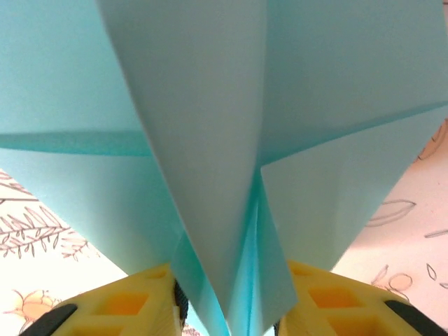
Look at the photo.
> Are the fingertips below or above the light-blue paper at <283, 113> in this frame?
below
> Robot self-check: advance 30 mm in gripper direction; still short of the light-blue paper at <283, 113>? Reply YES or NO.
NO
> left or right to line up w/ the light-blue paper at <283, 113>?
right
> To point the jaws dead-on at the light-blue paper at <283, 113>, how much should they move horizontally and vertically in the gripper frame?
right by 16 mm, up by 52 mm
